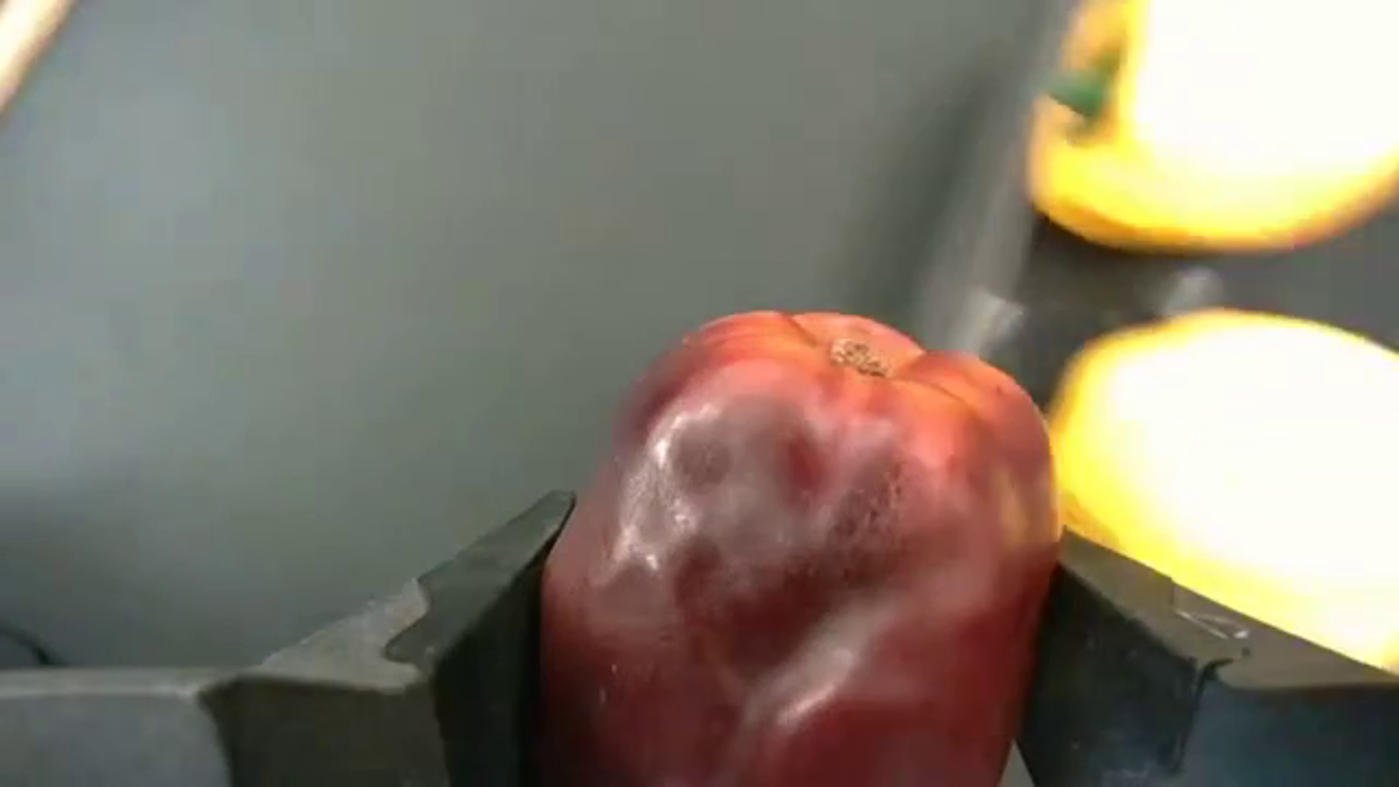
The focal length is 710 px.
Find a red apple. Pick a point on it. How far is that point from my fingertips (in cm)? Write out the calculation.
Where the fingertips would meet: at (771, 525), depth ~ 11.0 cm
Red apple: at (798, 536), depth ~ 7.0 cm
Forward = object depth - fingertip depth = 7.0 - 11.0 = -4.0 cm
Right of the fingertips ~ -0.1 cm
Down from the fingertips ~ -0.6 cm
Straight-line distance = sqrt(forward**2 + right**2 + down**2) = sqrt((-4.0)**2 + (-0.1)**2 + (-0.6)**2) = 4.0 cm
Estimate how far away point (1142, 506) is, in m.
0.157
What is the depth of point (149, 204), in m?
0.232
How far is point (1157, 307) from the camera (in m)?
0.230
